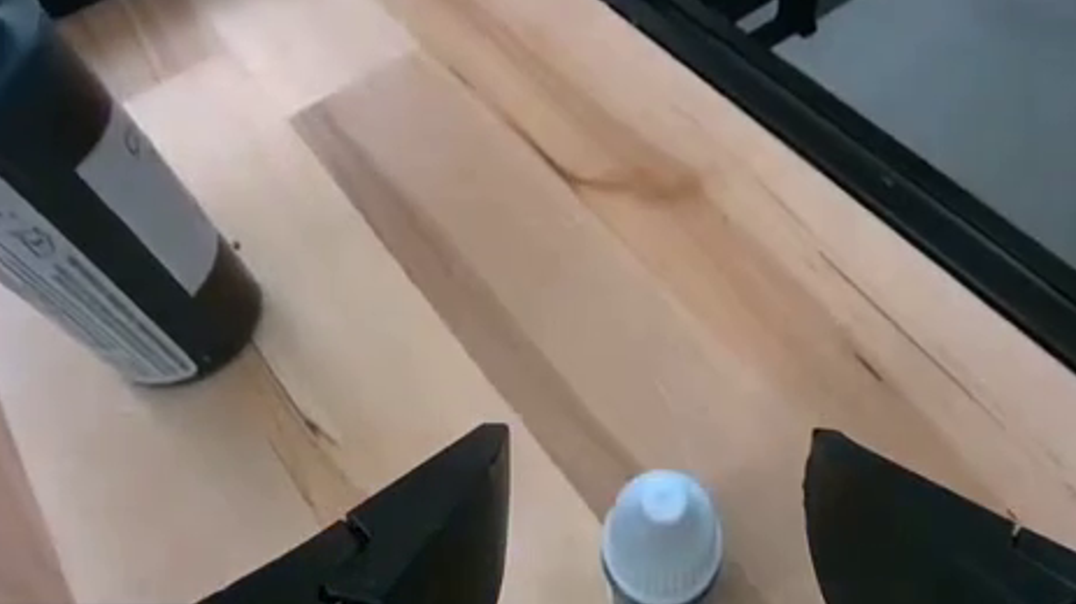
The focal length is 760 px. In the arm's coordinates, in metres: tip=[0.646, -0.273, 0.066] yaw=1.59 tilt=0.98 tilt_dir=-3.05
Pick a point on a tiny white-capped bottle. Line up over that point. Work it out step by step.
Tiny white-capped bottle: pixel (661, 544)
Going straight down, the gripper lands at: (673, 468)
Gap right in the image ≈ -0.002 m
Gap up in the image ≈ -0.011 m
Image right, in the arm's axes = (cos(yaw), sin(yaw)) = (cos(1.59), sin(1.59)) = (-0.019, 1.000)
Image up, in the arm's axes = (-sin(yaw), cos(yaw)) = (-1.000, -0.019)
Move = gap right · image right + gap up · image up = -0.002 · (-0.019, 1.000) + (-0.011) · (-1.000, -0.019) = (0.011, -0.002) m
Target = tip + move = (0.646, -0.273) + (0.011, -0.002) = (0.657, -0.275) m
Distance to move = √(0.011² + (-0.002)²) = 0.011 m
Lined up before moving (within 0.02 m)? 0.011 < 0.02, so yes
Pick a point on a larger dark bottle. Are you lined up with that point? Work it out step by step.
Larger dark bottle: pixel (29, 170)
Going straight down, the gripper lands at: (673, 468)
Gap right in the image ≈ -0.094 m
Gap up in the image ≈ 0.037 m
Image right, in the arm's axes = (cos(yaw), sin(yaw)) = (cos(1.59), sin(1.59)) = (-0.019, 1.000)
Image up, in the arm's axes = (-sin(yaw), cos(yaw)) = (-1.000, -0.019)
Move = gap right · image right + gap up · image up = -0.094 · (-0.019, 1.000) + 0.037 · (-1.000, -0.019) = (-0.035, -0.095) m
Target = tip + move = (0.646, -0.273) + (-0.035, -0.095) = (0.611, -0.368) m
Distance to move = √((-0.035)² + (-0.095)²) = 0.101 m
Lined up (within 0.02 m)? 0.101 ≥ 0.02, so no
